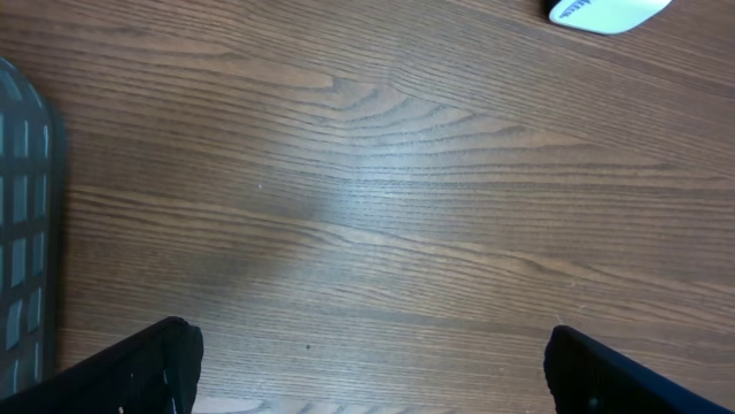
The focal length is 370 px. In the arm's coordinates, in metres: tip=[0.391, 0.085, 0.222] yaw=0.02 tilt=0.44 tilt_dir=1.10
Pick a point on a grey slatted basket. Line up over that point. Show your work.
Grey slatted basket: pixel (31, 127)
Spot straight below the gripper: (308, 229)
Offset right in the picture ≈ -0.169 m
Offset up in the picture ≈ 0.072 m
Picture right, in the arm's axes = (cos(yaw), sin(yaw)) = (cos(0.02), sin(0.02)) = (1.000, 0.020)
Picture up, in the arm's axes = (-sin(yaw), cos(yaw)) = (-0.020, 1.000)
Move = offset right × picture right + offset up × picture up = -0.169 × (1.000, 0.020) + 0.072 × (-0.020, 1.000) = (-0.170, 0.069) m
Target = tip + move = (0.391, 0.085) + (-0.170, 0.069) = (0.221, 0.154) m
Distance to move = √((-0.170)² + 0.069²) = 0.183 m
Already lined up (within 0.02 m)? 0.183 ≥ 0.02, so no
